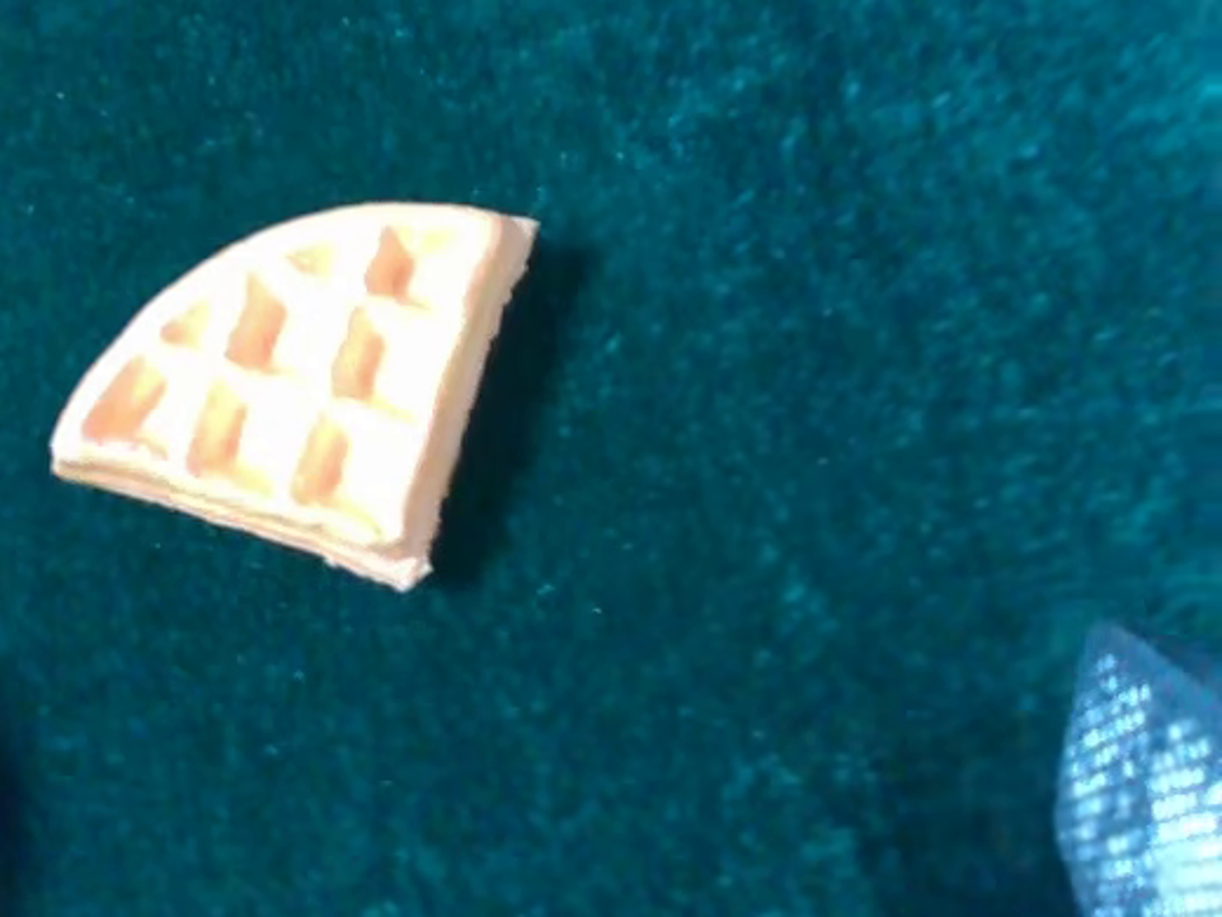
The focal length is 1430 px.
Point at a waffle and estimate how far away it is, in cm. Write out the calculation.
Pixel: (294, 389)
Edges: (149, 305), (472, 407)
Span in pixels = sqrt((472 - 149)^2 + (407 - 305)^2) = 339 px
Physical span ≈ 7.1 cm
Depth = focal length * physical span / span in pixels = 1430 * 7.1 / 339 = 29.9 cm
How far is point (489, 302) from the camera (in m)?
0.31
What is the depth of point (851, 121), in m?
0.35
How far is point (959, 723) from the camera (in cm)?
32.4
